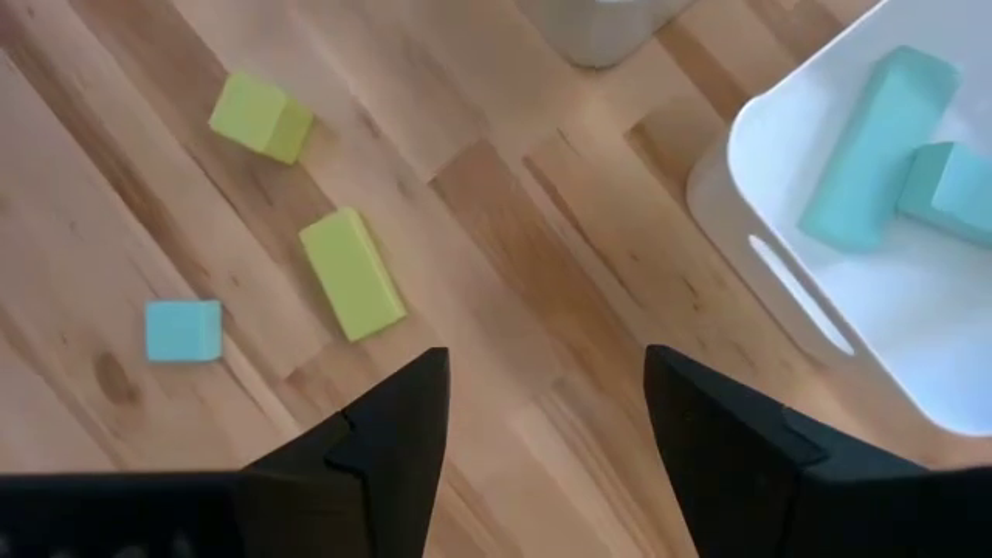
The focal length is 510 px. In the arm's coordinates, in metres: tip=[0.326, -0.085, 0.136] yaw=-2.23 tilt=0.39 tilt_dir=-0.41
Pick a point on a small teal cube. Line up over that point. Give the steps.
Small teal cube: pixel (183, 332)
Spot straight below the gripper: (555, 322)
Offset right in the image ≈ -0.186 m
Offset up in the image ≈ -0.005 m
Image right, in the arm's axes = (cos(yaw), sin(yaw)) = (cos(-2.23), sin(-2.23)) = (-0.612, -0.790)
Image up, in the arm's axes = (-sin(yaw), cos(yaw)) = (0.790, -0.612)
Move = offset right × image right + offset up × image up = -0.186 × (-0.612, -0.790) + (-0.005) × (0.790, -0.612) = (0.110, 0.150) m
New position = tip + move = (0.326, -0.085) + (0.110, 0.150) = (0.436, 0.065) m
Length of the move = √(0.110² + 0.150²) = 0.186 m
Already lined up (within 0.02 m)? 0.186 ≥ 0.02, so no
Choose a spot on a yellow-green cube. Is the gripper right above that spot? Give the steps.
Yellow-green cube: pixel (259, 118)
Spot straight below the gripper: (555, 322)
Offset right in the image ≈ -0.137 m
Offset up in the image ≈ 0.096 m
Image right, in the arm's axes = (cos(yaw), sin(yaw)) = (cos(-2.23), sin(-2.23)) = (-0.612, -0.790)
Image up, in the arm's axes = (-sin(yaw), cos(yaw)) = (0.790, -0.612)
Move = offset right × image right + offset up × image up = -0.137 × (-0.612, -0.790) + 0.096 × (0.790, -0.612) = (0.160, 0.049) m
New position = tip + move = (0.326, -0.085) + (0.160, 0.049) = (0.486, -0.036) m
Length of the move = √(0.160² + 0.049²) = 0.167 m
Lined up (within 0.02 m)? 0.167 ≥ 0.02, so no
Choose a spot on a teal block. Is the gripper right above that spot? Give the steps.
Teal block: pixel (915, 79)
Spot straight below the gripper: (555, 322)
Offset right in the image ≈ 0.163 m
Offset up in the image ≈ 0.113 m
Image right, in the arm's axes = (cos(yaw), sin(yaw)) = (cos(-2.23), sin(-2.23)) = (-0.612, -0.790)
Image up, in the arm's axes = (-sin(yaw), cos(yaw)) = (0.790, -0.612)
Move = offset right × image right + offset up × image up = 0.163 × (-0.612, -0.790) + 0.113 × (0.790, -0.612) = (-0.010, -0.198) m
New position = tip + move = (0.326, -0.085) + (-0.010, -0.198) = (0.316, -0.283) m
Length of the move = √((-0.010)² + (-0.198)²) = 0.198 m
Lined up (within 0.02 m)? 0.198 ≥ 0.02, so no
